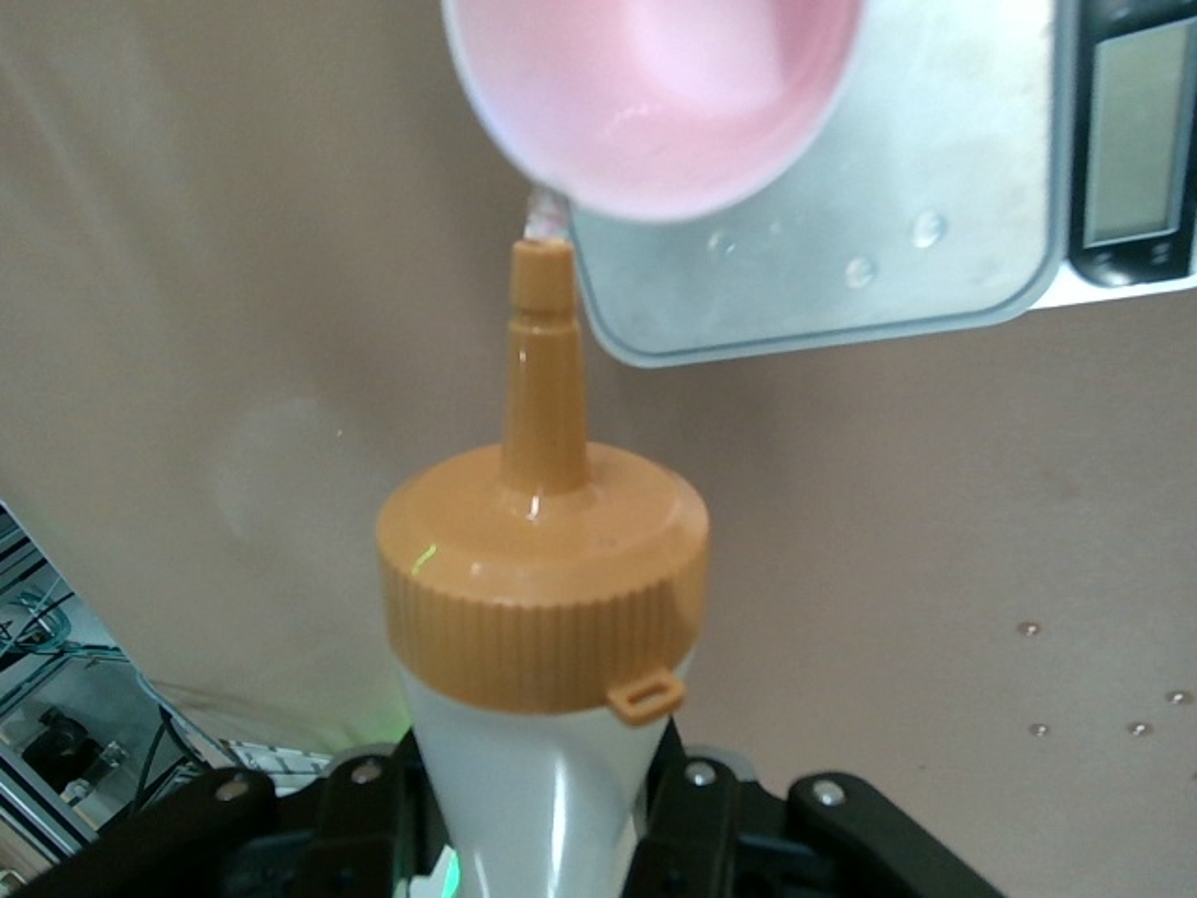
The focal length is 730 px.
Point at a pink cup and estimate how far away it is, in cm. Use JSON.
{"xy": [655, 111], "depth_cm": 19.0}
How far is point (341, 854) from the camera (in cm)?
9.2
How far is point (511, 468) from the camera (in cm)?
10.2
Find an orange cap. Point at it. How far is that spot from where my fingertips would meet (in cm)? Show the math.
Where the fingertips would meet: at (555, 715), depth: about 16.4 cm
Orange cap: at (547, 552), depth: about 9.3 cm
Ahead = object depth - fingertip depth = 9.3 - 16.4 = -7.1 cm
Right of the fingertips: about 0.4 cm
Down from the fingertips: about -4.7 cm
Straight-line distance = sqrt(ahead^2 + right^2 + down^2) = sqrt((-7.1)^2 + 0.4^2 + (-4.7)^2) = 8.5 cm
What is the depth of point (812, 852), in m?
0.102
